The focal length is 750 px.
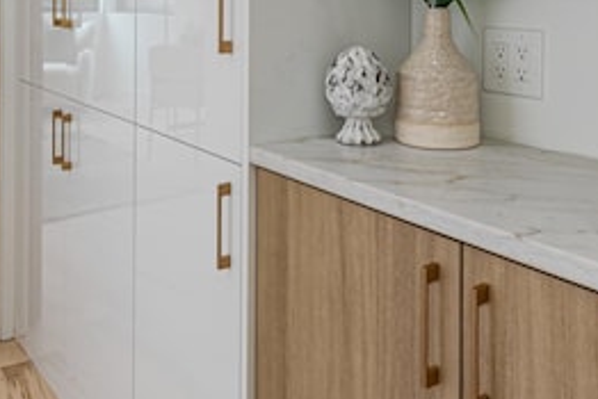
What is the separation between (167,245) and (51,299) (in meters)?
0.98

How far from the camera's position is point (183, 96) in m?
1.54

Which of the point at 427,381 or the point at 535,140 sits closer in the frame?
the point at 427,381

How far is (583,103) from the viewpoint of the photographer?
1.34 meters

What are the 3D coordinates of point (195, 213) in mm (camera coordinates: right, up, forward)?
(-213, -24, 1521)

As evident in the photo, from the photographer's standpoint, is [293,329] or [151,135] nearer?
[293,329]

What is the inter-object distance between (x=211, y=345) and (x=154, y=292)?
0.83 feet

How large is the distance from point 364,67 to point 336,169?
0.25 meters

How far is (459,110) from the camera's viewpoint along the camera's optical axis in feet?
4.49

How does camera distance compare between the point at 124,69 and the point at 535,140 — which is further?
the point at 124,69

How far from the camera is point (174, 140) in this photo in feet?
5.19

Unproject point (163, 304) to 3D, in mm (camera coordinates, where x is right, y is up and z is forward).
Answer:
(-304, -229, 1685)

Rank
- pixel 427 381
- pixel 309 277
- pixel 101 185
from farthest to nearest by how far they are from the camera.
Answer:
1. pixel 101 185
2. pixel 309 277
3. pixel 427 381

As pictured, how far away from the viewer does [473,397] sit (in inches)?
39.1

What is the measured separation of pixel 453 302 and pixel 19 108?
2.04 meters

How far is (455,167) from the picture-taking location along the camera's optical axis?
1.25 m

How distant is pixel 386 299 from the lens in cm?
112

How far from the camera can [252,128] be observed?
1.37 metres

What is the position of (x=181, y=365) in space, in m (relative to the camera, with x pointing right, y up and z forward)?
(-0.25, -0.35, 1.64)

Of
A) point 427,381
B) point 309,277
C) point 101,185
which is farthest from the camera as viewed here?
point 101,185

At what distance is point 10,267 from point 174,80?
1.51 metres

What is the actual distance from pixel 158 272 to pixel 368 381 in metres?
0.67

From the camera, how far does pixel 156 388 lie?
1756mm
